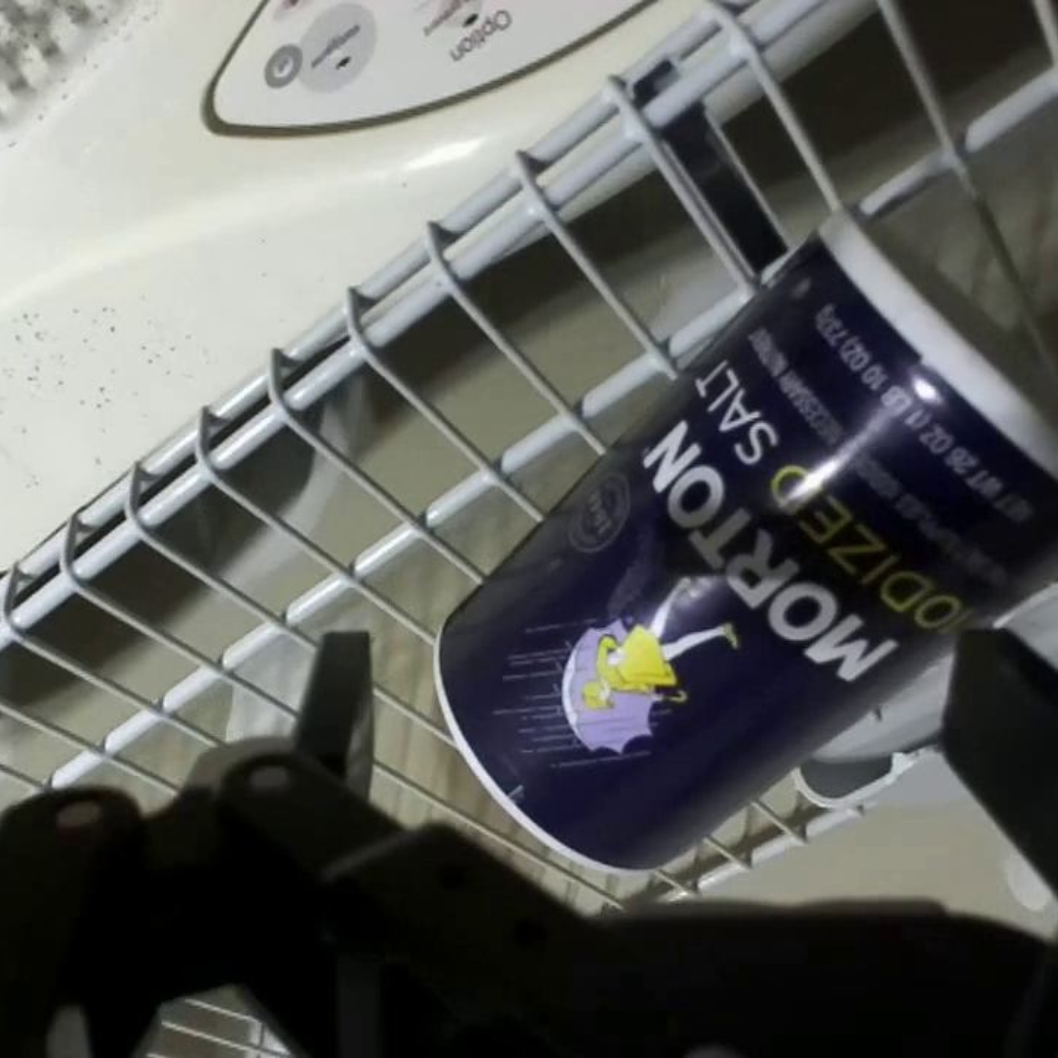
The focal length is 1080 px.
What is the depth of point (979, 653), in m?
0.151
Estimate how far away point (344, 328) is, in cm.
26.0
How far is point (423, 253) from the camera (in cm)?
24.9
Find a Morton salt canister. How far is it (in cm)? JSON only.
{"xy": [850, 490], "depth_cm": 19.2}
